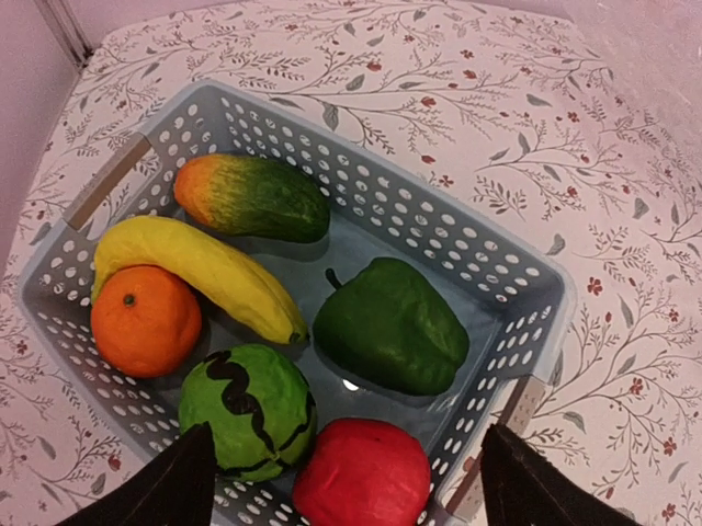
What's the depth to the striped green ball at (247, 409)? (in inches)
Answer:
The striped green ball at (247, 409) sits about 6.4 inches away.
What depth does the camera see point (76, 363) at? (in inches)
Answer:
I'd estimate 6.9 inches.
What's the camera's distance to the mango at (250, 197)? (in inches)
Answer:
Depth: 9.3 inches.
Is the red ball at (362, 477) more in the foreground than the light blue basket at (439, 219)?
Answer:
yes
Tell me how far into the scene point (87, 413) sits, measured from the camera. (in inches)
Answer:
Its depth is about 9.0 inches.
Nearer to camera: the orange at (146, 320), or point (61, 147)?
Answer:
The orange at (146, 320), I think.
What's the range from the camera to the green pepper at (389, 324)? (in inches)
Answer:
7.6 inches or so.
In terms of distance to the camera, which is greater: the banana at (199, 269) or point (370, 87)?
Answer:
My answer is point (370, 87).
